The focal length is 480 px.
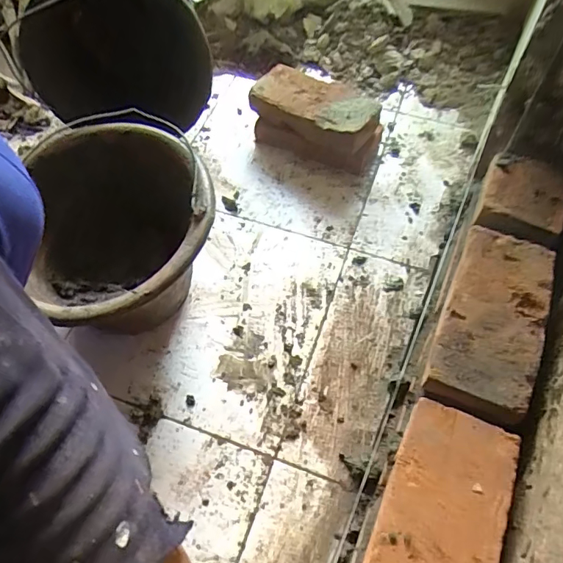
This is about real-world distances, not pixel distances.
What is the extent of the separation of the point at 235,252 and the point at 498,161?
1.172 ft

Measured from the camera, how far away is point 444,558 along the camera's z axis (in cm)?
37.1

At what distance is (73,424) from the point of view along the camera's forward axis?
229 mm

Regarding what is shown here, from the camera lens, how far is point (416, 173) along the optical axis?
75.7 centimetres

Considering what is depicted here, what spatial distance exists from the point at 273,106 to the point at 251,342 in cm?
37.2

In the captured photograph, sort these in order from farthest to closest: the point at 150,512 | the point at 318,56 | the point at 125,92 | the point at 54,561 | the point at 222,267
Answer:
1. the point at 318,56
2. the point at 125,92
3. the point at 222,267
4. the point at 150,512
5. the point at 54,561

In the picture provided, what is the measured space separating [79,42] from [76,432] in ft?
2.166

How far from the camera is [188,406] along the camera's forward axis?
0.569 metres

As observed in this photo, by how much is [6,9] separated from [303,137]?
1.882 feet

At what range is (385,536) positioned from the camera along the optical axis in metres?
0.380

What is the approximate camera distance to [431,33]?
96.9 centimetres

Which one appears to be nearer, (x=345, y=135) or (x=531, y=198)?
(x=531, y=198)

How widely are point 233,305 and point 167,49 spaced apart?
1.253ft

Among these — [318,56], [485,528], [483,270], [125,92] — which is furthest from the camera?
[318,56]

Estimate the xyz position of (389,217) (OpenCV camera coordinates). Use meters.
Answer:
(0.160, -0.094, 0.716)

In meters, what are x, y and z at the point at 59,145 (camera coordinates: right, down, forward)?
(-0.281, -0.173, 0.613)

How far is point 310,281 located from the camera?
2.141 feet

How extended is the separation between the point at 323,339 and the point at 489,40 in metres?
0.703

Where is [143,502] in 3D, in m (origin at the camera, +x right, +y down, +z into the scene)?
(-0.069, 0.110, 0.242)

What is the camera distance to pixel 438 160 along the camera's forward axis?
785mm

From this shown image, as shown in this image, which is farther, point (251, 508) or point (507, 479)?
point (251, 508)

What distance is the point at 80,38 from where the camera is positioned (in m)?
0.698

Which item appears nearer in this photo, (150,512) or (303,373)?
(150,512)
